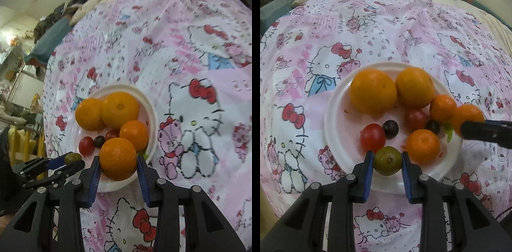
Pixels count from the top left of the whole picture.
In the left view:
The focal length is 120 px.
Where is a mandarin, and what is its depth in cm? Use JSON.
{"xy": [118, 159], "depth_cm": 10.9}
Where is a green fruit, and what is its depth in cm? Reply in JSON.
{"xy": [72, 158], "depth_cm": 18.6}
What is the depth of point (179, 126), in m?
0.148
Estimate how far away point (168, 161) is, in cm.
14.7
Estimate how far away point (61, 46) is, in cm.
36.7
